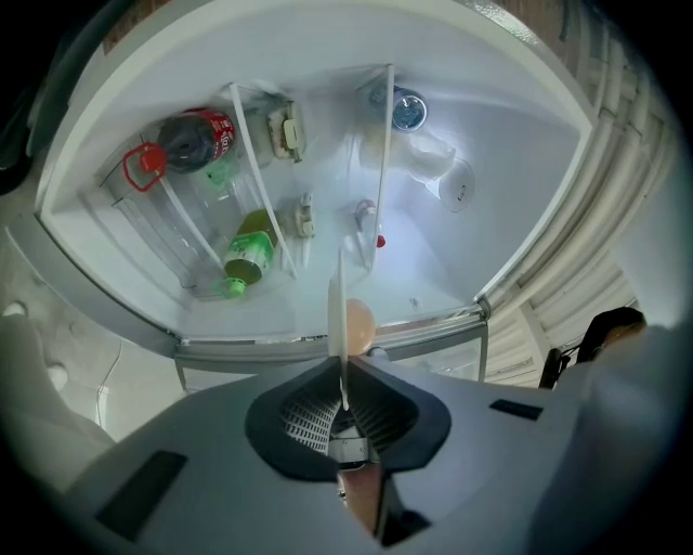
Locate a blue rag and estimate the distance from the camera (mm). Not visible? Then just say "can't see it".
can't see it
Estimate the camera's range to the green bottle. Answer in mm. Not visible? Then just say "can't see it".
336
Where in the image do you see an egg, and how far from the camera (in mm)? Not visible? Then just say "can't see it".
x=360, y=324, 150 mm
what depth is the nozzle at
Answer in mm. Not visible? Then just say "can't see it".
can't see it
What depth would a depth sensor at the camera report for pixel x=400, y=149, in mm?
282
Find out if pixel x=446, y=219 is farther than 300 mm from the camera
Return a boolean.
True
